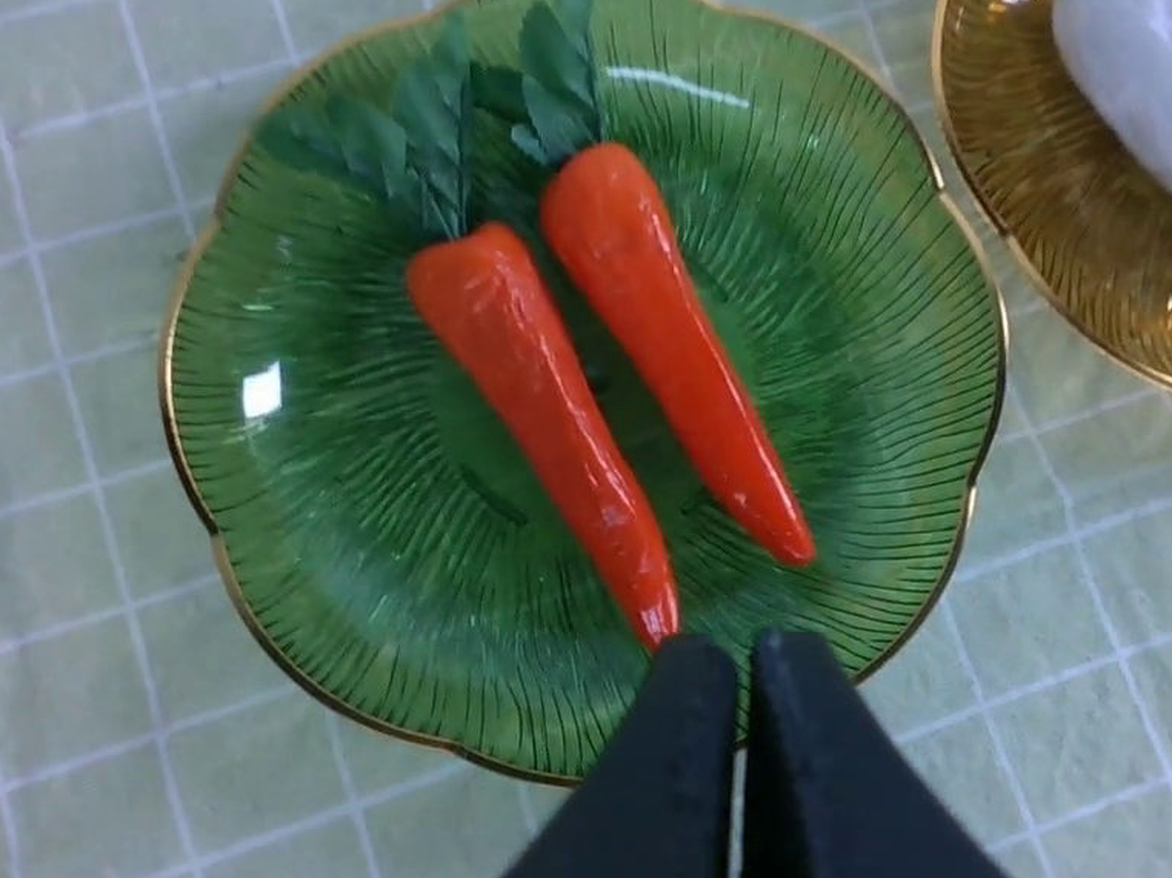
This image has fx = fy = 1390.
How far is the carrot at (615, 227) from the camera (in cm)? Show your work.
True size ≈ 16.8 cm
Endpoints: (529, 10), (729, 514)
Apparent size = √((729 - 529)² + (514 - 10)²) = 542 px
Depth = focal length · true size / apparent size = 1390 · 16.8 / 542 = 43.1 cm
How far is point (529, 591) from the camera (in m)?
0.437
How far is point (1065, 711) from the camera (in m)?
0.445
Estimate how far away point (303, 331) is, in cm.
43.9
